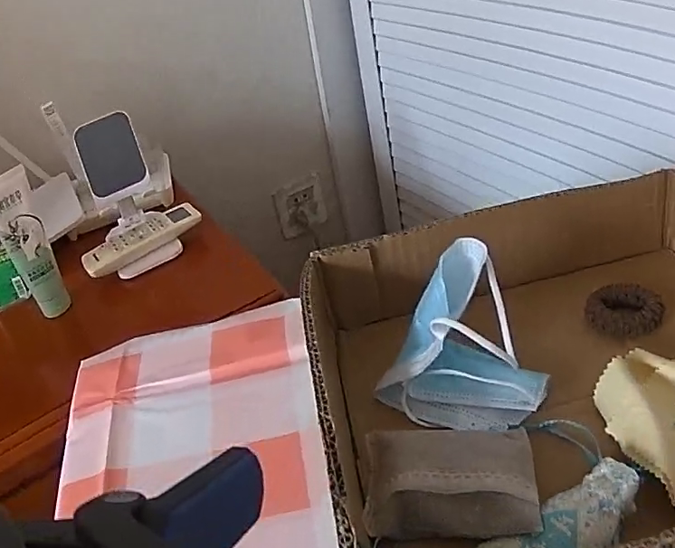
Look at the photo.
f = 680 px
The surface at (x=112, y=168) is at a depth of 67.0 cm.
Of the surface at (x=572, y=539) and the surface at (x=329, y=188), the one sitting further away is the surface at (x=329, y=188).
The surface at (x=263, y=403) sits 41.2 cm from the camera.
The photo places the surface at (x=583, y=71) at a depth of 62.6 cm.
Relative to the camera, the surface at (x=35, y=235) sits at a depth of 61.3 cm.
The surface at (x=652, y=158) lies at roughly 59.6 cm from the camera.
